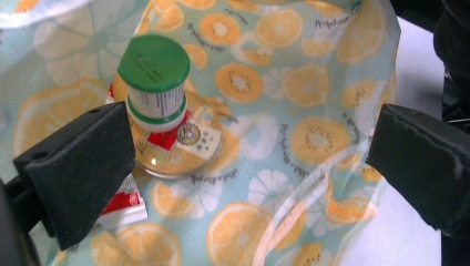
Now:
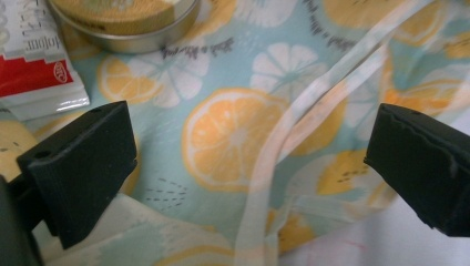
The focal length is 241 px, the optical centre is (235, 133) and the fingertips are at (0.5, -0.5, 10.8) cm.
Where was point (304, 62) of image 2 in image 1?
[280, 183]
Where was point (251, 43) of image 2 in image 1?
[247, 171]
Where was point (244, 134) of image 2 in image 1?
[246, 236]
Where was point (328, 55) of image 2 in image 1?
[294, 179]
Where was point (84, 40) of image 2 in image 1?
[143, 172]
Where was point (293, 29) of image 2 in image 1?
[272, 160]
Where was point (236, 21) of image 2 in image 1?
[239, 158]
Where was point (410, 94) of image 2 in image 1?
[344, 204]
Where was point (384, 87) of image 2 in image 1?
[328, 201]
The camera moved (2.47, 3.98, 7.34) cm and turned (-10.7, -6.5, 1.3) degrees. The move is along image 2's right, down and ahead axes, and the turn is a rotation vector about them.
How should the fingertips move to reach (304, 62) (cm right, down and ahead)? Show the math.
Match in image 1: (280, 183)
Lens distortion: small
Without the rotation = (280, 183) rotated by (10.7, 6.5, -1.3) degrees = (308, 137)
Parallax in y = 137 - 62 = 75 px
Pixels from centre = 137 - 133 = 4 px
Depth = (focal length × move down - pixels from centre × move ahead) / parallax = (241 × 3.98 - 4 × 7.34) / 75 = (959.18 - 29.36) / 75 = 929.82 / 75 = 12.4 cm
Right of the camera = (x - centre x) × depth / focal length = (304 - 235) × 12.4 / 241 = 3.6 cm
Down from the camera = (y - centre y) × depth / focal length = (62 - 133) × 12.4 / 241 = -3.7 cm
Offset = (right, down, depth) - fingertips = (3.6, -3.7, 12.4) - (0.5, -0.5, 10.8) = (3.1, -3.2, 1.6) cm
Between the fingers? no
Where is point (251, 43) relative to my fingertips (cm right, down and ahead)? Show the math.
Match in image 1: (247, 171)
Lens distortion: small
Without the rotation = (247, 171) rotated by (10.7, 6.5, -1.3) degrees = (275, 125)
Parallax in y = 125 - 43 = 82 px
Pixels from centre = 125 - 133 = -8 px
Depth = (focal length × move down - pixels from centre × move ahead) / parallax = (241 × 3.98 - (-8) × 7.34) / 82 = (959.18 - (-58.72)) / 82 = 1017.9 / 82 = 12.4 cm
Right of the camera = (x - centre x) × depth / focal length = (251 - 235) × 12.4 / 241 = 0.8 cm
Down from the camera = (y - centre y) × depth / focal length = (43 - 133) × 12.4 / 241 = -4.6 cm
Offset = (right, down, depth) - fingertips = (0.8, -4.6, 12.4) - (0.5, -0.5, 10.8) = (0.3, -4.1, 1.6) cm
Between the fingers? no
